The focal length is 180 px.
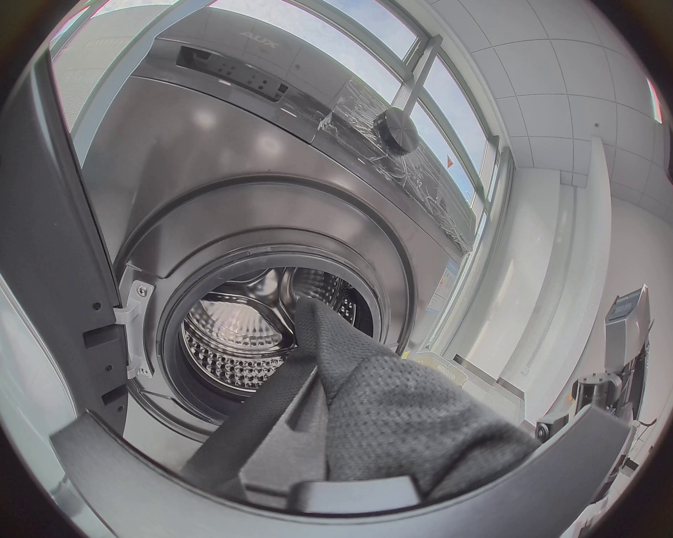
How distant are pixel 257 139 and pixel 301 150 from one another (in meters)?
0.043

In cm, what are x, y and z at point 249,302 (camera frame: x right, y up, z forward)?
(-23.6, -9.2, 46.7)

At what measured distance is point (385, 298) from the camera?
0.276 m

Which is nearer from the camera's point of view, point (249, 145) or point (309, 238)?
point (249, 145)

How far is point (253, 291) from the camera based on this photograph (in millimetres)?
460

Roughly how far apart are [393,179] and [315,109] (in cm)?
11.9

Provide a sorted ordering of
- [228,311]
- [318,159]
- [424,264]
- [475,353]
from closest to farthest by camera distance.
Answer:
1. [318,159]
2. [424,264]
3. [228,311]
4. [475,353]

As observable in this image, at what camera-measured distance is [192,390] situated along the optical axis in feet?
0.604

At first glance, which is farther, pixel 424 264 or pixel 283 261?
pixel 424 264

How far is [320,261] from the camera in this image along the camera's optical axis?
20.1 cm

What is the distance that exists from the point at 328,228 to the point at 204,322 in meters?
0.449

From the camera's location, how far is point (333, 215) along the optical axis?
196 mm

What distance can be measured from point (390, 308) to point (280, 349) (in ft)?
1.323

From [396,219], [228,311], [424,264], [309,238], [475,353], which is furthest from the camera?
[475,353]

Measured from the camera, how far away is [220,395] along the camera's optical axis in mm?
239

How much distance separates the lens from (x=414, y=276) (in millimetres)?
282

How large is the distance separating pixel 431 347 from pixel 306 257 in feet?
7.345

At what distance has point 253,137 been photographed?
132 millimetres

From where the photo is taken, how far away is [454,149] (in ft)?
4.348

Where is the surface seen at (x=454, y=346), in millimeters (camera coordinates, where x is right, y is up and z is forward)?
(1392, -912, 1795)

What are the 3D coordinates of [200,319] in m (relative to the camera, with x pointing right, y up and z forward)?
(-0.363, -0.139, 0.410)

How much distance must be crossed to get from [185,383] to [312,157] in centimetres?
31.8
